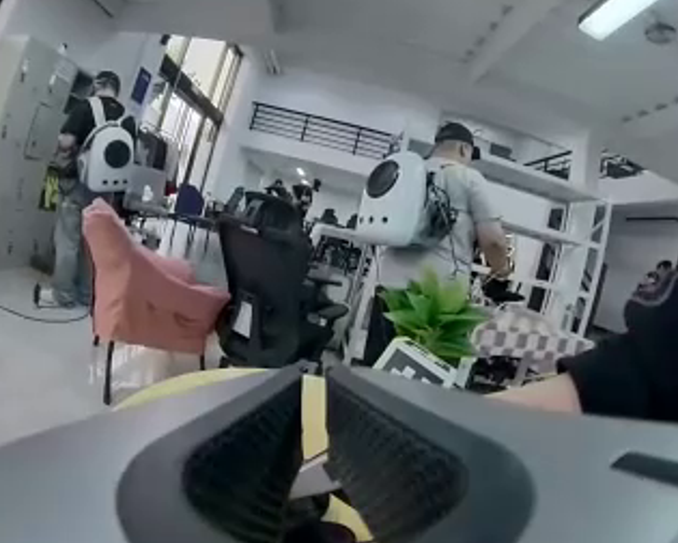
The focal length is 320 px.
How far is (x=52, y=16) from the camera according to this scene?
5.693 feet

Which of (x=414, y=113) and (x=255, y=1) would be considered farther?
(x=414, y=113)

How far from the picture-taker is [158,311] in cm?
134.2

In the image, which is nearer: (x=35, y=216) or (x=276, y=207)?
(x=276, y=207)

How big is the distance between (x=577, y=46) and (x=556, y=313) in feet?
8.202

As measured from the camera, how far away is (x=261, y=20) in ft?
8.210

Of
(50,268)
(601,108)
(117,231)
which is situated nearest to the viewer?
(117,231)

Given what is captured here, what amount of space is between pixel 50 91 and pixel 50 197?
0.968m

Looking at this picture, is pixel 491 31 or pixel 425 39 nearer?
pixel 491 31

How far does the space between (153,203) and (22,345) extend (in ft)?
9.866

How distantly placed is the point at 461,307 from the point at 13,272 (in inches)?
124.18

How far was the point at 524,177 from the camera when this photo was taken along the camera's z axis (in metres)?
2.557

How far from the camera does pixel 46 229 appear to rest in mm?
2305

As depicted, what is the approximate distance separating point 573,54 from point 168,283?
3.411 meters

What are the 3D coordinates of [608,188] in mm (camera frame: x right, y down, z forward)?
(5015, -1321, 5022)

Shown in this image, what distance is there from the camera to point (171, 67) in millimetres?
4024

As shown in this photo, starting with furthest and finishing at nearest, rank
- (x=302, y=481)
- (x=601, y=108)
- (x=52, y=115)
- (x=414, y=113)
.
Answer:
1. (x=414, y=113)
2. (x=601, y=108)
3. (x=52, y=115)
4. (x=302, y=481)

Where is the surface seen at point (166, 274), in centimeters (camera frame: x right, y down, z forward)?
(-76.1, 3.3, 133.2)

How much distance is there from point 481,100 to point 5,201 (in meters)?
4.333

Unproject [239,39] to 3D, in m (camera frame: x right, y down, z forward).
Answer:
(-0.982, -2.331, 2.659)

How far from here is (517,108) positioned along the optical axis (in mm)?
2791

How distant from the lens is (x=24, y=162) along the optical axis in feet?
5.951

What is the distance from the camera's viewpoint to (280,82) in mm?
4731
